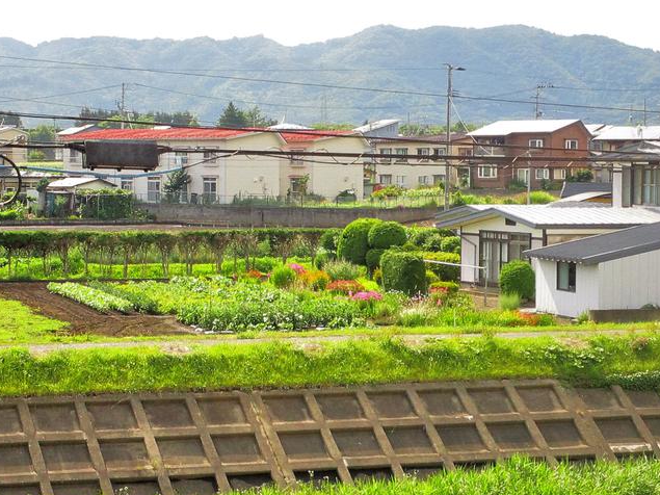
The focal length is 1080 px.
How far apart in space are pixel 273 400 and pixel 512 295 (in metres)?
13.2

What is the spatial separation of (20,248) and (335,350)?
2039 centimetres

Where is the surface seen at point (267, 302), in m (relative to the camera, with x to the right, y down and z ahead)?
(-1.57, 1.37, 27.41)

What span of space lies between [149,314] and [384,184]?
4958 cm

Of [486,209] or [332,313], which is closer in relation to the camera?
[332,313]

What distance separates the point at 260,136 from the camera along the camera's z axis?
6174cm

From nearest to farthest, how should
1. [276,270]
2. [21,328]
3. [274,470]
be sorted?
[274,470] → [21,328] → [276,270]

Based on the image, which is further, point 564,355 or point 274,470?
point 564,355

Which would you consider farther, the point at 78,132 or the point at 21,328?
the point at 78,132

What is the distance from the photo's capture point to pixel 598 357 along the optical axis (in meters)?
21.1

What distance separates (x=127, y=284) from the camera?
33.4 metres

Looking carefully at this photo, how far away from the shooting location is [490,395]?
19914mm

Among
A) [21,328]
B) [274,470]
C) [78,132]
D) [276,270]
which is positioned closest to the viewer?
[274,470]

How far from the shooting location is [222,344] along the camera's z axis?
19987mm

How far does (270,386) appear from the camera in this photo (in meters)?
18.9

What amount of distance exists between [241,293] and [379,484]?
15.4 m

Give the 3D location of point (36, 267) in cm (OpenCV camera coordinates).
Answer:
(-1011, 69, 3747)

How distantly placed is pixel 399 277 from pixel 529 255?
12.4ft

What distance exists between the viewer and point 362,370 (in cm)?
1959

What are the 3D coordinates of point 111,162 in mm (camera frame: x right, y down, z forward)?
(-2361, -917, 11677)

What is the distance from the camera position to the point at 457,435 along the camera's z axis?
61.7 feet

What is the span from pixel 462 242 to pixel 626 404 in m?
16.2

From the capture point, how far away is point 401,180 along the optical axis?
77384mm
